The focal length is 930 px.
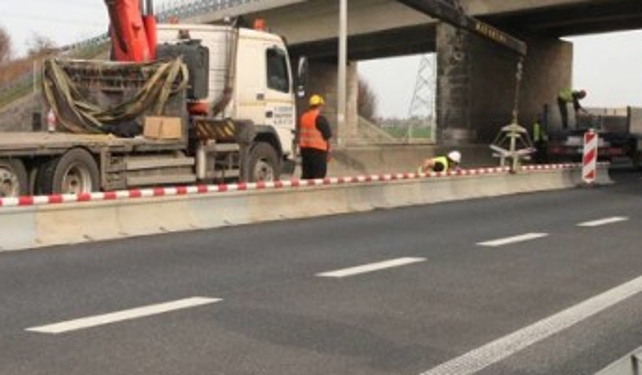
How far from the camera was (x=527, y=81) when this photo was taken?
3218 centimetres

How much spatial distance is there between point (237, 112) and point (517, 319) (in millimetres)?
10371

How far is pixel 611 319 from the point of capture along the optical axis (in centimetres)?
670

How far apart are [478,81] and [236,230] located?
757 inches

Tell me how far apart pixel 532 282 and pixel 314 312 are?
95.0 inches

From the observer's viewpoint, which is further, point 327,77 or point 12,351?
point 327,77

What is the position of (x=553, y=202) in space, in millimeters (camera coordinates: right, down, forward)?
(4334, 285, 17104)

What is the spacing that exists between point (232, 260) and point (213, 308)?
253 centimetres

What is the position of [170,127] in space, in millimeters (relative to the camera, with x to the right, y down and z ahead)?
(-2343, -944, 14806)

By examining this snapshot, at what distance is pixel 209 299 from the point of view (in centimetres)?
728

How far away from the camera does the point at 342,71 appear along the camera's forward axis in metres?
30.1

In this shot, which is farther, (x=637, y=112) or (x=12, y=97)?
(x=12, y=97)

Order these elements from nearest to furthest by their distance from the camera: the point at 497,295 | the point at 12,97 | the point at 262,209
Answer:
the point at 497,295, the point at 262,209, the point at 12,97

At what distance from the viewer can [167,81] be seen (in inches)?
586

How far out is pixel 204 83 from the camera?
16286mm

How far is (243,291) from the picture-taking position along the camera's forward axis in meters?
7.63

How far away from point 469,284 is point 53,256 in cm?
433

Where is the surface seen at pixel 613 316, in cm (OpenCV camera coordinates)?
(218, 96, 684)

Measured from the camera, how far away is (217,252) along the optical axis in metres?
10.0

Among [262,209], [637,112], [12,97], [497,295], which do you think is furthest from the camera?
[12,97]

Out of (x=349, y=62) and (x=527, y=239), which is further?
(x=349, y=62)

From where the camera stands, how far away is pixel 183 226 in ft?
40.2

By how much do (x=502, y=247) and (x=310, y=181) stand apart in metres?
4.62
